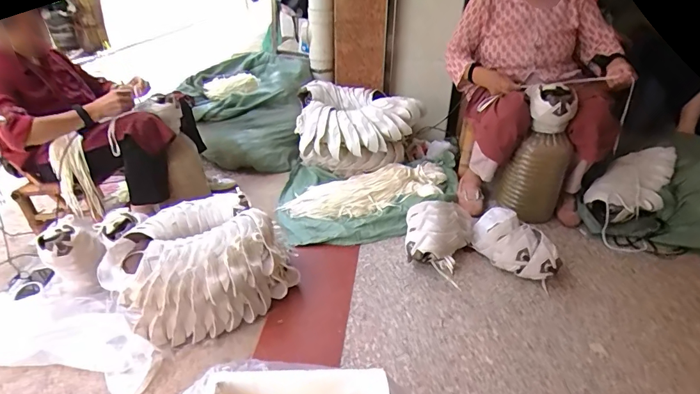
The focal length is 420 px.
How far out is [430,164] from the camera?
1.600m

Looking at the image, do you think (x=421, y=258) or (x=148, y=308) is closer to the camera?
(x=148, y=308)

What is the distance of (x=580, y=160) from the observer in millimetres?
1337

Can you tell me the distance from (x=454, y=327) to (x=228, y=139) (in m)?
1.283

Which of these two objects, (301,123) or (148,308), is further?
(301,123)

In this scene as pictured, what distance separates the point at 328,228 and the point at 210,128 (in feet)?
3.132

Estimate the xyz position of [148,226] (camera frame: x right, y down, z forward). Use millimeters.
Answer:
(-585, 86, 1214)

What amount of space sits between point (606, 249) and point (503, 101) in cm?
58.6

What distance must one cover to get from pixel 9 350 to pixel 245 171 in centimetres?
112.6

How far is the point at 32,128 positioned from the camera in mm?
1347

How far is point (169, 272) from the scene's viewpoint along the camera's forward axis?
3.342ft

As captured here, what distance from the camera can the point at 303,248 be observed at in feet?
4.430

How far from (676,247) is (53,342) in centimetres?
183.3

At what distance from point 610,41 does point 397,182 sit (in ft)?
2.841

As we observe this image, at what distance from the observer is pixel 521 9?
4.503ft

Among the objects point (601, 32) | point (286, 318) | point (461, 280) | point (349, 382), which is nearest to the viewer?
point (349, 382)

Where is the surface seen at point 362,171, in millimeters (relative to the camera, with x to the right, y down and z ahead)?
(49, -101, 1632)

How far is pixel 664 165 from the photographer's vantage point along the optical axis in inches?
55.35

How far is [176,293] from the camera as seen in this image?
3.351ft

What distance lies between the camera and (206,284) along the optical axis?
1.021m

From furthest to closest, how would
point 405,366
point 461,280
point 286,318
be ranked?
point 461,280 → point 286,318 → point 405,366

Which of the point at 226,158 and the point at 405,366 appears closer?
the point at 405,366

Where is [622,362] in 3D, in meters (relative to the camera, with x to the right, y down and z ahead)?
(0.652, 0.395, 1.001)
